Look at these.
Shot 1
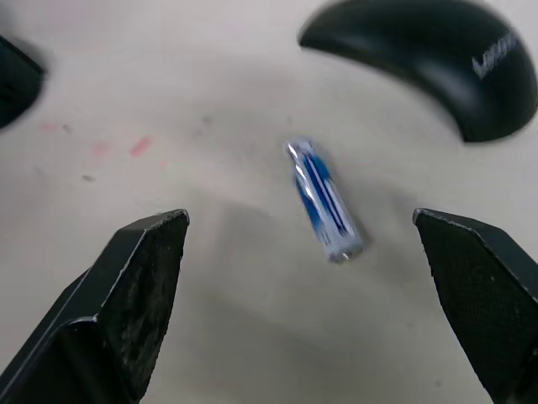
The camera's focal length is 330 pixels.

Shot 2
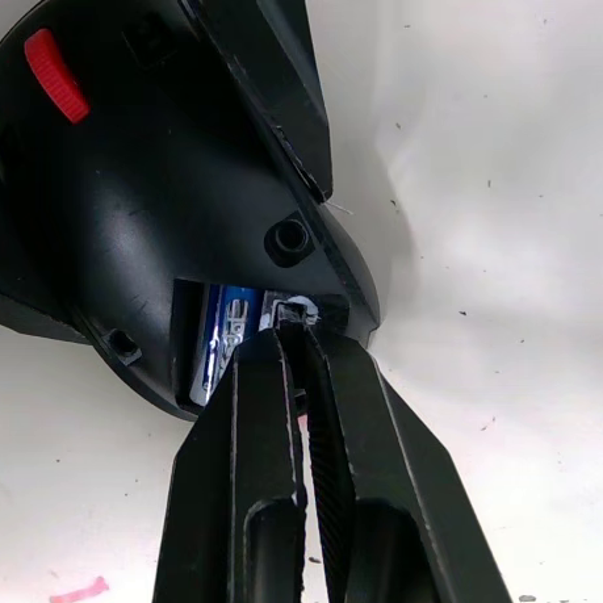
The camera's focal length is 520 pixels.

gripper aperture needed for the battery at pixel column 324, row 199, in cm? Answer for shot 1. 1.4 centimetres
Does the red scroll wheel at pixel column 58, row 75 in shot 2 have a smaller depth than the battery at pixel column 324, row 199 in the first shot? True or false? true
